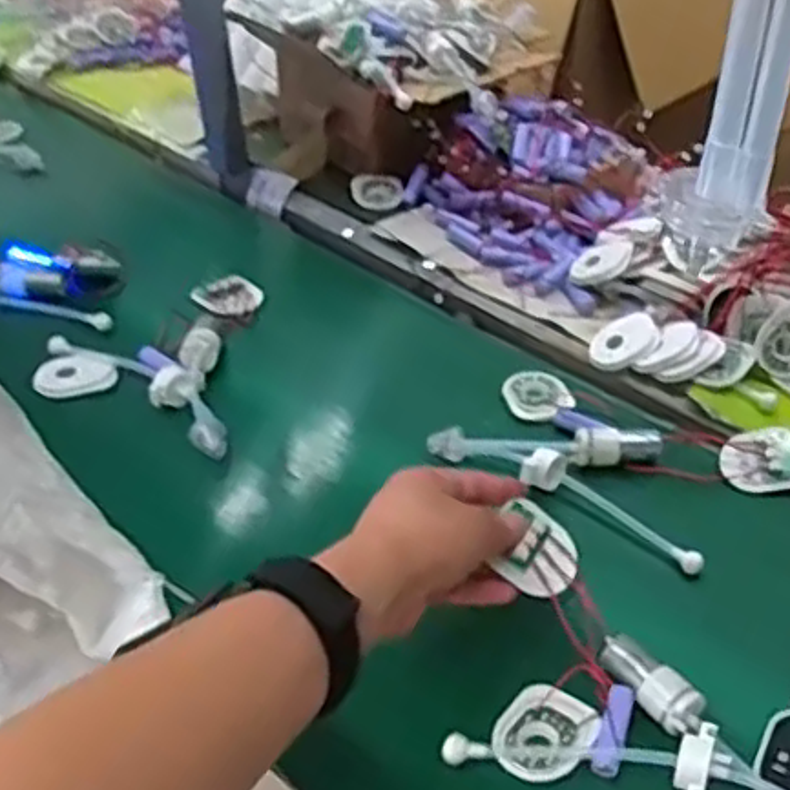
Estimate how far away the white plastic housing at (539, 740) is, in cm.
53.1
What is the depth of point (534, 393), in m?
0.780
